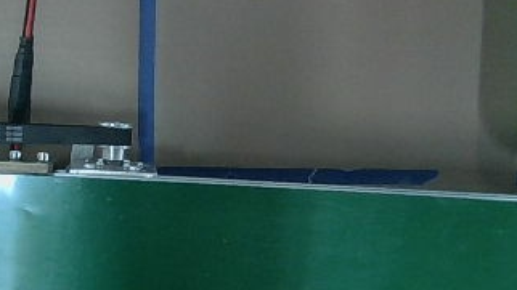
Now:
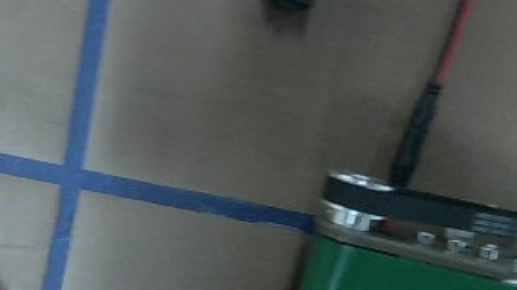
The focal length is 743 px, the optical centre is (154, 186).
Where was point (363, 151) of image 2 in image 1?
out of view
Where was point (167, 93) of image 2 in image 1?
out of view
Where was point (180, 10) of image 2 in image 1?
out of view
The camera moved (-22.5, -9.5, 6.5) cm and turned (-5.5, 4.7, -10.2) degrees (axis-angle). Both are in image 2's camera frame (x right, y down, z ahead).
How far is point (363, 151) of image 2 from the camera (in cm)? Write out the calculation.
Match in image 1: out of view, so can't triangulate
Estimated depth: about 36.2 cm
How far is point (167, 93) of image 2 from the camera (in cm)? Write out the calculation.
Match in image 1: out of view, so can't triangulate
Estimated depth: about 35.0 cm
